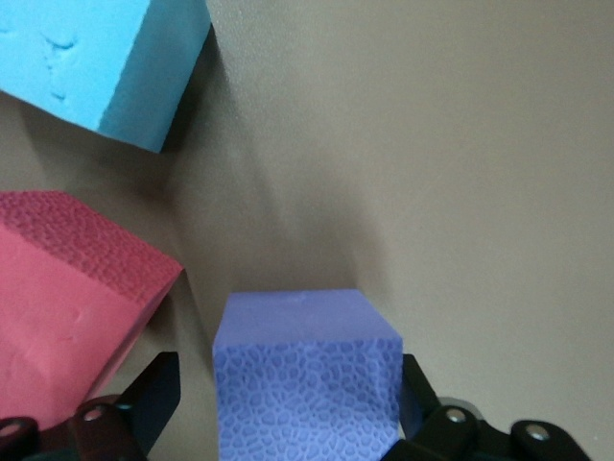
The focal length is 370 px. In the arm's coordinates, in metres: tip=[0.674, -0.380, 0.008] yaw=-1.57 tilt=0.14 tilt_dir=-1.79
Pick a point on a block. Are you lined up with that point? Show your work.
Block: pixel (308, 362)
Where the gripper would land: (286, 375)
Offset right in the picture ≈ 0.004 m
Offset up in the picture ≈ 0.027 m
Picture right, in the arm's axes = (cos(yaw), sin(yaw)) = (cos(-1.57), sin(-1.57)) = (0.001, -1.000)
Picture up, in the arm's axes = (-sin(yaw), cos(yaw)) = (1.000, 0.001)
Move = offset right × picture right + offset up × picture up = 0.004 × (0.001, -1.000) + 0.027 × (1.000, 0.001) = (0.027, -0.004) m
Target = tip + move = (0.674, -0.380) + (0.027, -0.004) = (0.701, -0.384) m
Distance to move = √(0.027² + (-0.004)²) = 0.027 m
Lined up (within 0.02 m)? 0.027 ≥ 0.02, so no
